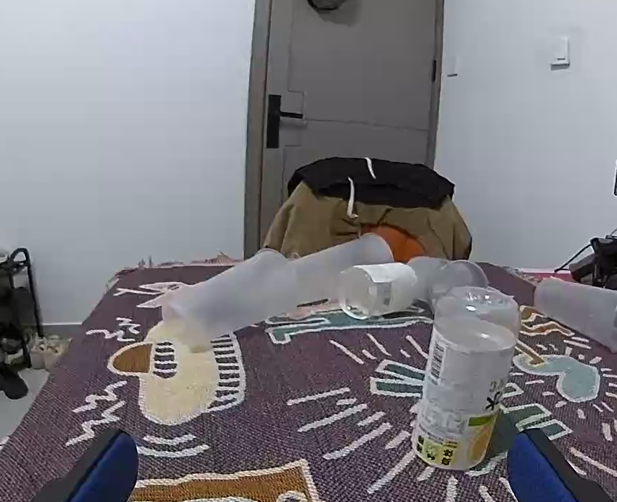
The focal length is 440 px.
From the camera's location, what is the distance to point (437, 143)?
1.987 meters

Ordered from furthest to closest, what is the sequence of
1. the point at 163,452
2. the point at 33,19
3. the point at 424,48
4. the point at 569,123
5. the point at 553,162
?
the point at 424,48 → the point at 33,19 → the point at 553,162 → the point at 569,123 → the point at 163,452

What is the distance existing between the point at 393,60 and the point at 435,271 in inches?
63.37

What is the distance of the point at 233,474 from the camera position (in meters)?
0.279

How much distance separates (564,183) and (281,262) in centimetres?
108.5

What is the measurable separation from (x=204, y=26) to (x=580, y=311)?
5.721 ft

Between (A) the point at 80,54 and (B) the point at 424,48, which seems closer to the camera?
(A) the point at 80,54

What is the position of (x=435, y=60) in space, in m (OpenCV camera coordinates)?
(0.591, -0.920, 1.909)

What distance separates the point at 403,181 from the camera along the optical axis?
1.319m

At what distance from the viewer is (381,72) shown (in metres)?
1.878

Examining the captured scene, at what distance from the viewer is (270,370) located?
1.397 ft

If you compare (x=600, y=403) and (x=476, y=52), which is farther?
(x=476, y=52)

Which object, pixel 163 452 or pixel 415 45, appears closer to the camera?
pixel 163 452

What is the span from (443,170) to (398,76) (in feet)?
1.586

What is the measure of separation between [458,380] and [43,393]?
36.6cm

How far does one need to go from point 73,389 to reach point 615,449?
504 mm

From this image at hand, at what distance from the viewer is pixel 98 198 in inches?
68.94

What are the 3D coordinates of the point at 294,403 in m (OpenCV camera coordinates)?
(-0.012, 0.133, 0.372)

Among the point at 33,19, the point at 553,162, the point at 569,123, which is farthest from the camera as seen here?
the point at 33,19

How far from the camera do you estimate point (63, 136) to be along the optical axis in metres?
1.645

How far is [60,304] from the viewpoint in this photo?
1818 mm

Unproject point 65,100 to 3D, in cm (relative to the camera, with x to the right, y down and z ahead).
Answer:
(-103.0, -66.8, 160.7)

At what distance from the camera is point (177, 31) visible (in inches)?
64.94
